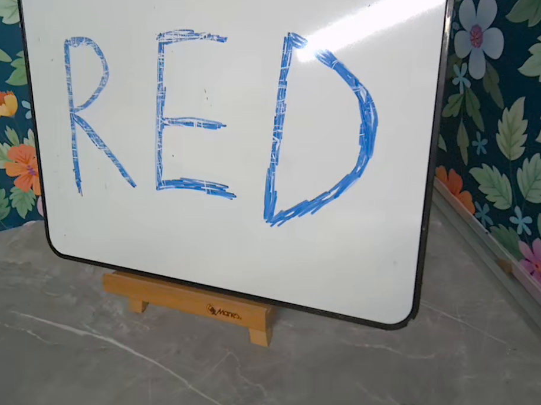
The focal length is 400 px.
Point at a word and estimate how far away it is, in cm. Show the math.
Location: (170, 38)
Endpoints: (273, 128), (375, 140)
Size in pixels = sqrt((375 - 273)^2 + (140 - 128)^2) = 103 px
True size: about 8.3 cm
Depth = focal length * true size / size in pixels = 400 * 8.3 / 103 = 32.2 cm
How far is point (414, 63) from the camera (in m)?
0.284
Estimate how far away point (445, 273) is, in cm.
43.5
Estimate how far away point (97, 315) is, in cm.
47.1
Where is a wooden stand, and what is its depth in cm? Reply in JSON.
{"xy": [236, 310], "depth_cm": 37.6}
